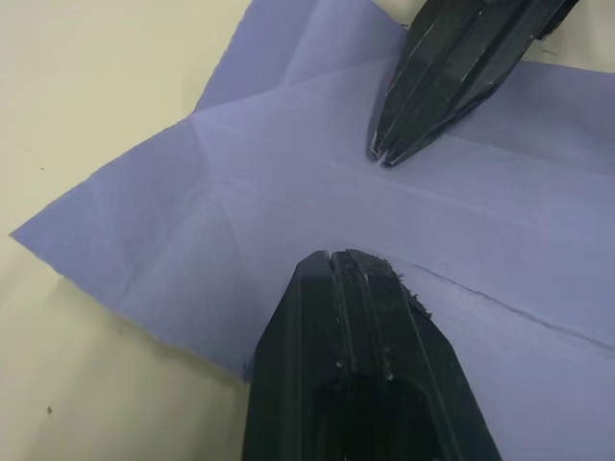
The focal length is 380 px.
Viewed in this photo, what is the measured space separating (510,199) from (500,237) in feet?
0.04

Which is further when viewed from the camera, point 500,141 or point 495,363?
point 500,141

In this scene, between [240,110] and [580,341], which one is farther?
[240,110]

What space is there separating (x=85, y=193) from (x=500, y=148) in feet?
0.37

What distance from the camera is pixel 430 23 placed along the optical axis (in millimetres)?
103

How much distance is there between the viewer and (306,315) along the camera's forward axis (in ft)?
0.21

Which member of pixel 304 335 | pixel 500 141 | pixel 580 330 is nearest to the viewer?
pixel 304 335

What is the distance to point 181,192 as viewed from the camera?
0.10 metres

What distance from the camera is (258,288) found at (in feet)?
0.30

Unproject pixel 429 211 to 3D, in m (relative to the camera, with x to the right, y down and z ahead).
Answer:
(0.034, -0.005, 0.106)

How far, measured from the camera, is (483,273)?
0.309ft

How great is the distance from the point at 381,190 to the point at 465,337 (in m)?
0.05

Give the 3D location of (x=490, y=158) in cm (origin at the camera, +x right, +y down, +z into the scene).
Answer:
(5.5, -2.1, 11.2)

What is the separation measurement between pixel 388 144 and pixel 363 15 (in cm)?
5.7

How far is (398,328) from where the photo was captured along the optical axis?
0.06m

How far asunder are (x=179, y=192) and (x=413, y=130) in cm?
6.8

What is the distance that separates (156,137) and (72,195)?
0.105 ft

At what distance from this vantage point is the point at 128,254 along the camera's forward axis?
0.09m

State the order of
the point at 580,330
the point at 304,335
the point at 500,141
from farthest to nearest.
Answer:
1. the point at 500,141
2. the point at 580,330
3. the point at 304,335

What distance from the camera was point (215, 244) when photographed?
10.0cm

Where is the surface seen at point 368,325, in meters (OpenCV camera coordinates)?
(0.010, 0.016, 0.063)

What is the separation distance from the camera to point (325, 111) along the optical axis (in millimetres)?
123

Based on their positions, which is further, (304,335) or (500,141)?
(500,141)
